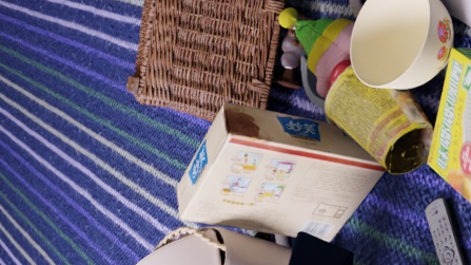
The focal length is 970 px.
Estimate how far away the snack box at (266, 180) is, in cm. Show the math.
Opposite edges: (191, 158), (377, 183)
Actual size ≈ 22.1 cm
Apparent size = √((377 - 191)² + (183 - 158)²) = 188 px
Distance from the camera = focal length × actual size / apparent size = 970 × 22.1 / 188 = 114.0 cm
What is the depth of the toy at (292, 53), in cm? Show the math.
Opposite edges: (291, 7), (290, 88)
Actual size ≈ 10.8 cm
Apparent size = √((291 - 290)² + (88 - 7)²) = 81 px
Distance from the camera = focal length × actual size / apparent size = 970 × 10.8 / 81 = 129.3 cm
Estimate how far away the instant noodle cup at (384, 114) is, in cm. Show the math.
Opposite edges: (335, 77), (426, 159)
Actual size ≈ 13.4 cm
Apparent size = √((426 - 335)² + (159 - 77)²) = 122 px
Distance from the camera = focal length × actual size / apparent size = 970 × 13.4 / 122 = 106.5 cm
